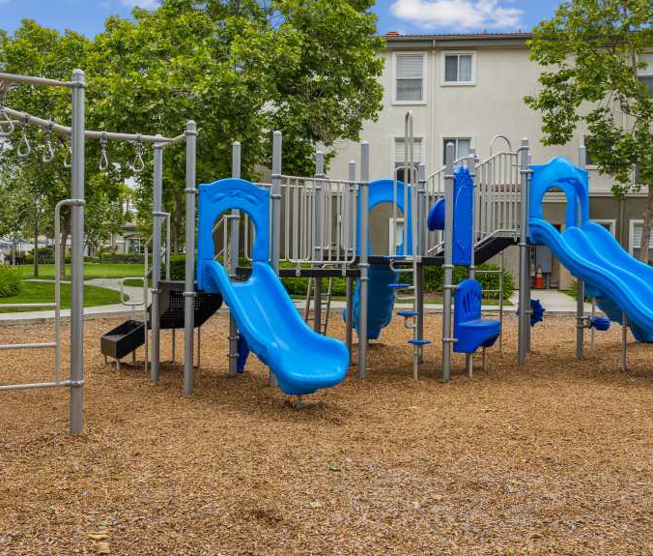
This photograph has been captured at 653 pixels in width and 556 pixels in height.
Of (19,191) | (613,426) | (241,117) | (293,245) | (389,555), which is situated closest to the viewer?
(389,555)

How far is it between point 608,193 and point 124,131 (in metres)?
15.1

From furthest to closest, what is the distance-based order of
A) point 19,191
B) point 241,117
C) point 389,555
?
point 19,191 → point 241,117 → point 389,555

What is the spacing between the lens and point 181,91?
18.0 metres

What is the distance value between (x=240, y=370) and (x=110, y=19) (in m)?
20.1

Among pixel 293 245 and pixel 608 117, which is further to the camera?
pixel 608 117

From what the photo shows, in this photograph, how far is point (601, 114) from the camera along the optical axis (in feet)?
70.2

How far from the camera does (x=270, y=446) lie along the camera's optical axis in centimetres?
571

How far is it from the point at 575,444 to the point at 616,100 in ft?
61.8

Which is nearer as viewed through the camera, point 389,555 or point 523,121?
point 389,555

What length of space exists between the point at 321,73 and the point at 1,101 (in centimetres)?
1430

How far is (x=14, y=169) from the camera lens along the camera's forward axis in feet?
94.3

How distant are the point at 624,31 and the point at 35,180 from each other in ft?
64.8

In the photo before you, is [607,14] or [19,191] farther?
[19,191]

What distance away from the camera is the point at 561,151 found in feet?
78.9

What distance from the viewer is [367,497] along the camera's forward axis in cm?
452

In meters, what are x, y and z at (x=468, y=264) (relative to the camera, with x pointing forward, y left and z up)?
(9.18, -1.77, 0.17)

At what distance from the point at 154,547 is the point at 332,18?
17383 mm

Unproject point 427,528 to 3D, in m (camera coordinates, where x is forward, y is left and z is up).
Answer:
(4.02, -0.55, -1.35)

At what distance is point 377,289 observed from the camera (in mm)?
10767

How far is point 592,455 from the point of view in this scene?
17.9 ft

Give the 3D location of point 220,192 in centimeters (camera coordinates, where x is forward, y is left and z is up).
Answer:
(810, 115, 93)

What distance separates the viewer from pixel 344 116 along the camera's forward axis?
20722mm
